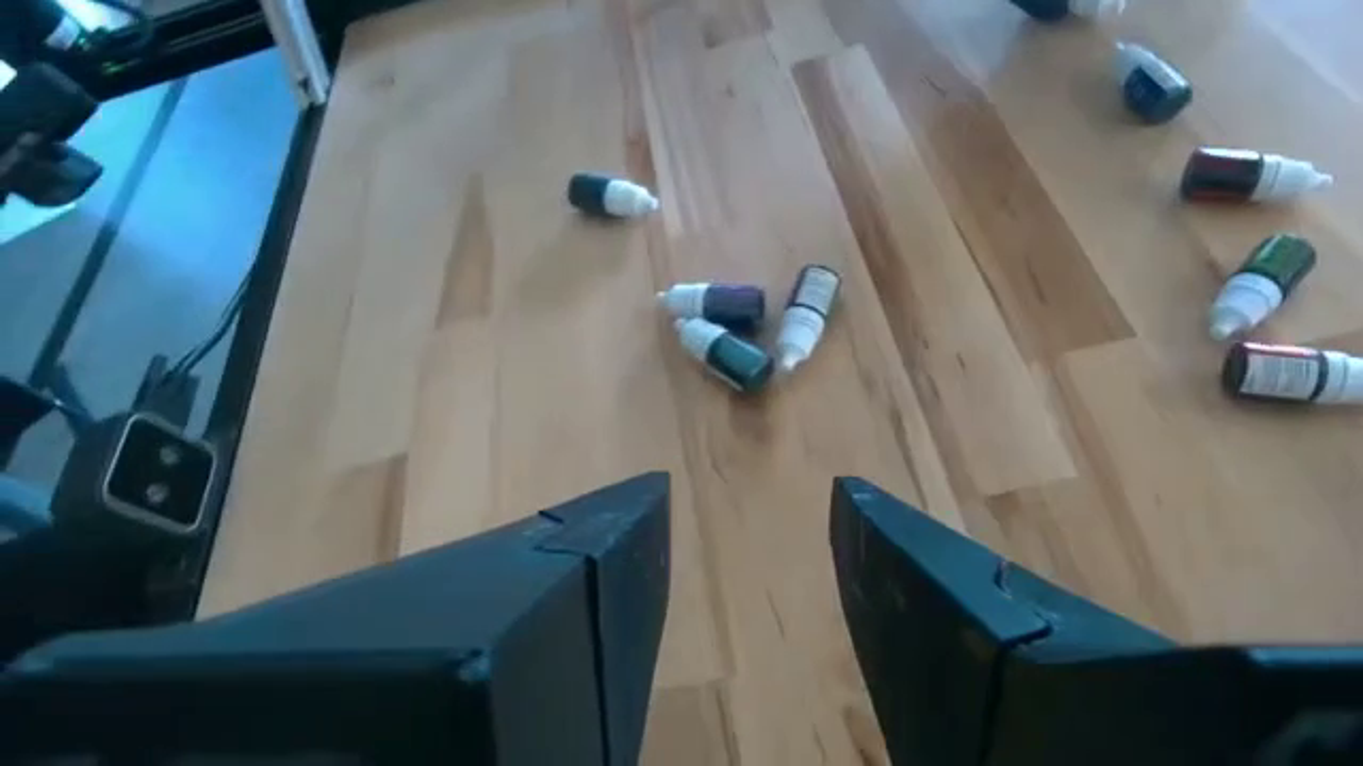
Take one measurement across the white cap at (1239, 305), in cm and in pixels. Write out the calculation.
Actual size ≈ 2.7 cm
Opposite edges: (1211, 335), (1266, 279)
Size in pixels = √((1266 − 1211)² + (335 − 279)²) = 78 px
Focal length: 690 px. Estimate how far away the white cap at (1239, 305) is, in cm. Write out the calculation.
Depth = focal length × actual size ÷ size in pixels = 690 × 2.7 ÷ 78 = 23.9 cm
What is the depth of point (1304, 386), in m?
0.229
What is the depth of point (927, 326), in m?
0.290
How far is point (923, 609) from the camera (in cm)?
7.3
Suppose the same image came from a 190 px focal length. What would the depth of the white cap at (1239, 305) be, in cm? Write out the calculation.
Depth = focal length × actual size ÷ size in pixels = 190 × 2.7 ÷ 78 = 6.6 cm
